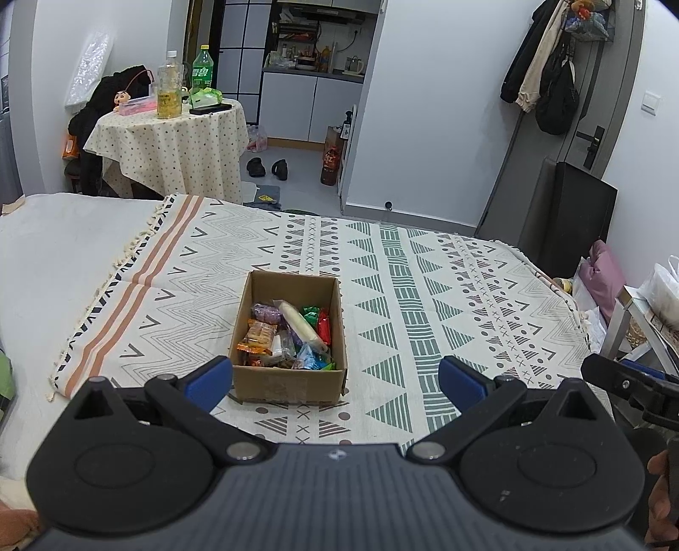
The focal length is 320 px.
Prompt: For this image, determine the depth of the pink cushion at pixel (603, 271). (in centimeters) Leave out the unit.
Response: 69.9

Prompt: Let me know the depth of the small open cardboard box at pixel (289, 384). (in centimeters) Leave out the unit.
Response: 40.0

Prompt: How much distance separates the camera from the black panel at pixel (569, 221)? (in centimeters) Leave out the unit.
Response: 83.8

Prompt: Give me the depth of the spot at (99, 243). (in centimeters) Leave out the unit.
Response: 66.2

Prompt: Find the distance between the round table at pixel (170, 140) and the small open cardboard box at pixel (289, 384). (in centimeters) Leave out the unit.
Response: 83.3

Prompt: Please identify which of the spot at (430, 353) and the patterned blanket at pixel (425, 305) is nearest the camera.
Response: spot at (430, 353)

